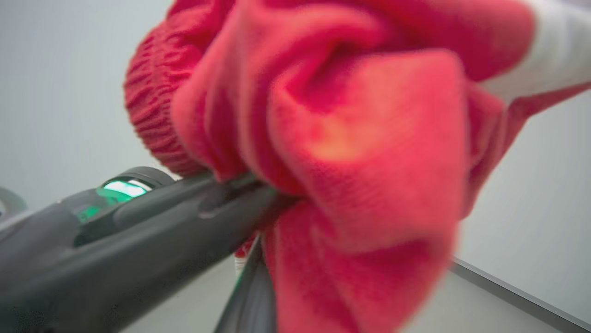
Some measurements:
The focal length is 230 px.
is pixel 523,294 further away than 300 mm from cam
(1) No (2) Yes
2
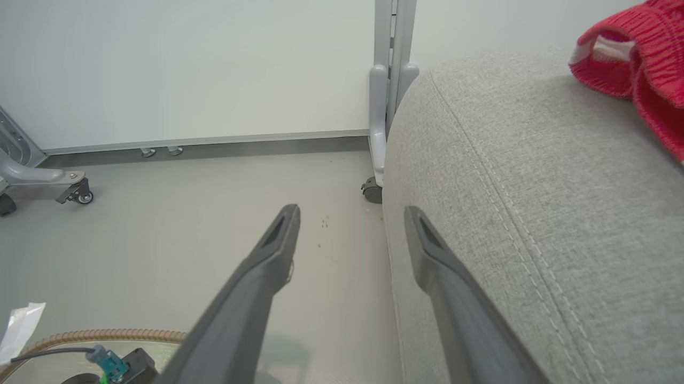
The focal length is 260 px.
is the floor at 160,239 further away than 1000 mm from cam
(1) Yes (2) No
2
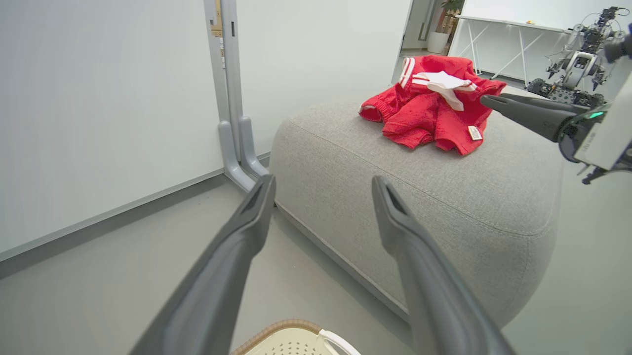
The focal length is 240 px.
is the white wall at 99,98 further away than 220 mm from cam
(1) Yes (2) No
1
